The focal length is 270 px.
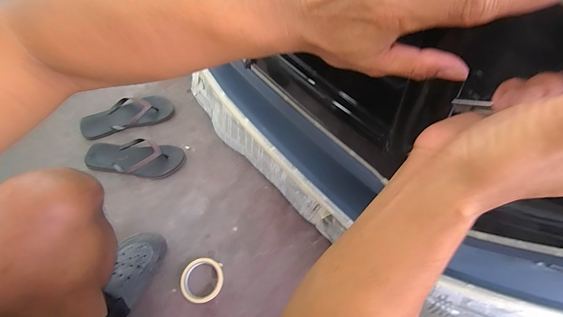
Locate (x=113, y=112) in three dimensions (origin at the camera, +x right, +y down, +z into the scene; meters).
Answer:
(-0.514, -0.140, 0.834)

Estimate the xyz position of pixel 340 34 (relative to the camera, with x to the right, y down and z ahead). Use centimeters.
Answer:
(4.2, -8.9, 19.7)

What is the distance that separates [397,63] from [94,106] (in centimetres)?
96.8

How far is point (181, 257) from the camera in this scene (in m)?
0.680

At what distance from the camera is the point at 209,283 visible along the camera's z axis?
0.661 m

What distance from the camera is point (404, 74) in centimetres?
19.2

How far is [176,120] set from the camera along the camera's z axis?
2.808 feet

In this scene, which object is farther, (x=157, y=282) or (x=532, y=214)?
(x=157, y=282)

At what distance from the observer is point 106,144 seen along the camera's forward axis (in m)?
0.800

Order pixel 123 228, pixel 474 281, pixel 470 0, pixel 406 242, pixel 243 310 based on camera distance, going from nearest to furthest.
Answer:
pixel 470 0 → pixel 406 242 → pixel 474 281 → pixel 243 310 → pixel 123 228

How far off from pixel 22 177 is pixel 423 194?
1.443 feet

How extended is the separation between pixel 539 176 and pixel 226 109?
0.607 metres

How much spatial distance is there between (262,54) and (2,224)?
13.91 inches

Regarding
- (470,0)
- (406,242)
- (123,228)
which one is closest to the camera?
(470,0)

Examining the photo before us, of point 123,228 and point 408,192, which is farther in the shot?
point 123,228

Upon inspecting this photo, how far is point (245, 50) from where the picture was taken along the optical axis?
0.755ft

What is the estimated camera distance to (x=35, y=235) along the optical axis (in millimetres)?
324

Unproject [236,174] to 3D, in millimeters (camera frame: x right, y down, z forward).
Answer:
(-128, 47, 783)

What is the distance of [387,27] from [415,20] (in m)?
0.016

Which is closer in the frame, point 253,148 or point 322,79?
point 322,79

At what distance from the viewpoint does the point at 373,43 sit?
0.620 ft

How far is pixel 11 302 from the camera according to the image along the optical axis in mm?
324

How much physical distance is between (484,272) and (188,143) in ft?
2.502
